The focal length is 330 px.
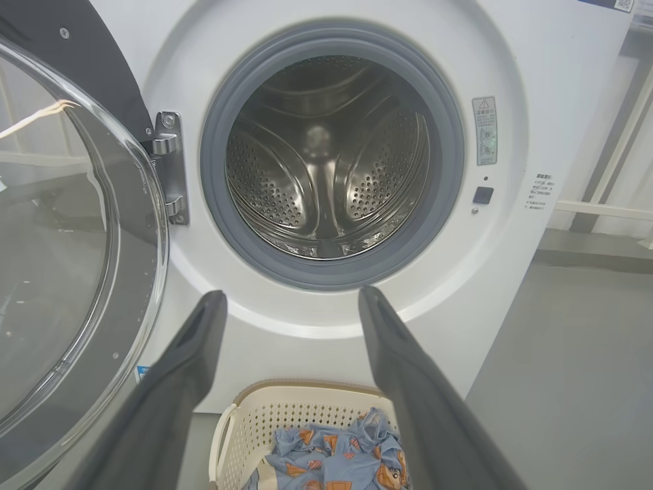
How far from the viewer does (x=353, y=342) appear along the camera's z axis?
0.53m

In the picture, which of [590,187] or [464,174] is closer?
[464,174]

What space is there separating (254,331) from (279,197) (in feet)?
0.68

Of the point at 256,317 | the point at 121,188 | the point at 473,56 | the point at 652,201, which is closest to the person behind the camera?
the point at 121,188

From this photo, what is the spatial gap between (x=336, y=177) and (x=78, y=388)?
359 mm

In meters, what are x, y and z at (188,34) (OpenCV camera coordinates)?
(-0.141, -0.216, 0.324)

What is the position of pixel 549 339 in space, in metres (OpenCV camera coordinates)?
(0.597, 0.254, 0.937)

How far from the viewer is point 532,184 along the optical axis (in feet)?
1.40

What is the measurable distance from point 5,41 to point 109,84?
90mm

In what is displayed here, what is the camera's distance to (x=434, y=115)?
15.40 inches

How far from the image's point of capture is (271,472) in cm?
50.3

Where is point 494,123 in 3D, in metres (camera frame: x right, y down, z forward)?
(0.197, -0.144, 0.404)

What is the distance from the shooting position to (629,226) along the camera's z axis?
55.80 inches

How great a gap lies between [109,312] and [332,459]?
369 mm

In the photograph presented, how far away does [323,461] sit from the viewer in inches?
18.96

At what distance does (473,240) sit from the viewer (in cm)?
48.0

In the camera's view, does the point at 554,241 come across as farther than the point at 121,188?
Yes

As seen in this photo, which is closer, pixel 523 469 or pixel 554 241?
pixel 523 469

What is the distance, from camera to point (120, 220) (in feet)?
0.93

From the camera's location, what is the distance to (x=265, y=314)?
1.674 feet

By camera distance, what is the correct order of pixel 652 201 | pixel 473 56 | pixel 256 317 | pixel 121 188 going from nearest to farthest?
pixel 121 188 → pixel 473 56 → pixel 256 317 → pixel 652 201

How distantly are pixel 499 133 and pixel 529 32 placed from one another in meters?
0.11

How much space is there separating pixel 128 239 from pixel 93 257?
0.138 feet
